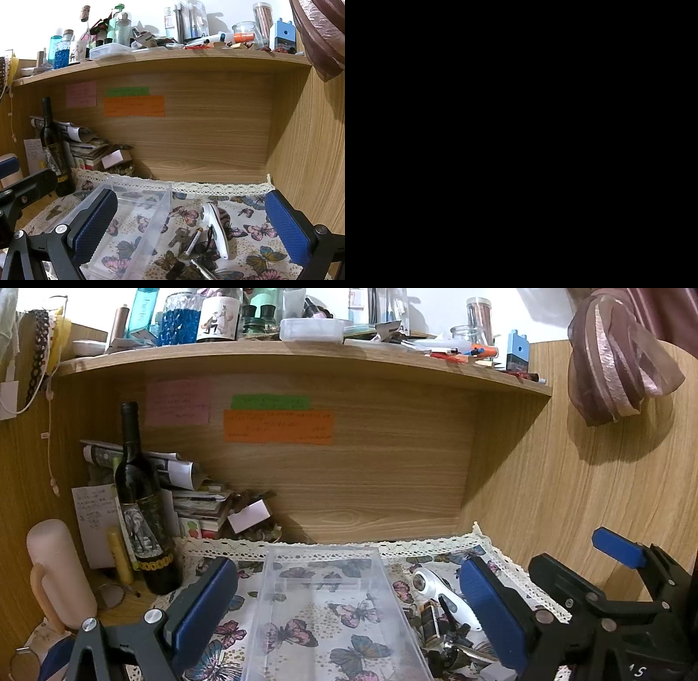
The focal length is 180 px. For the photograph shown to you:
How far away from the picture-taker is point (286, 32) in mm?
260

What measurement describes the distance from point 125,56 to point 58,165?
0.355 meters

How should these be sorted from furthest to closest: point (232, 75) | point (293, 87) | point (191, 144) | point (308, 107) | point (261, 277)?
point (191, 144)
point (232, 75)
point (293, 87)
point (308, 107)
point (261, 277)

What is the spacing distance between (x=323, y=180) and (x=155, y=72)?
0.480 m

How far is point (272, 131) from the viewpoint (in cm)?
44.3

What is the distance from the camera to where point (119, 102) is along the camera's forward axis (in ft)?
1.763

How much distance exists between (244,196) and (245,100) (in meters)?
0.271

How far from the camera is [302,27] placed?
0.370 ft

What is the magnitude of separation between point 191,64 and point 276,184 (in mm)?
358

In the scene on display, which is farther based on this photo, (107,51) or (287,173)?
(287,173)

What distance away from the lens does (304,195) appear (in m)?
0.249

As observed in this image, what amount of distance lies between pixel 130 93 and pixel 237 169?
16.15 inches

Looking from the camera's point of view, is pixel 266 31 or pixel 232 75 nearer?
pixel 266 31

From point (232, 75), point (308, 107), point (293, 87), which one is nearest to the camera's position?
point (308, 107)

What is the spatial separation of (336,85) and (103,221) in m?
0.309

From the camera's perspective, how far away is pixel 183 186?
0.478 meters

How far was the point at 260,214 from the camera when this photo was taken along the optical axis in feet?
1.169

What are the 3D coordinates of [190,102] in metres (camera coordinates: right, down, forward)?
(0.049, -0.108, 0.500)

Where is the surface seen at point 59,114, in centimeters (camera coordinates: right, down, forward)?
(-45.3, -10.2, 59.2)

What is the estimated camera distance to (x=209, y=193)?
17.97 inches

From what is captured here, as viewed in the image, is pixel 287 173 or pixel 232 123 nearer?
pixel 287 173

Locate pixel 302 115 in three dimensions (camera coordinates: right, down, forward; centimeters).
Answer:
(25.1, -4.9, 27.4)

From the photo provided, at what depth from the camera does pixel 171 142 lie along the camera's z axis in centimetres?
54.2
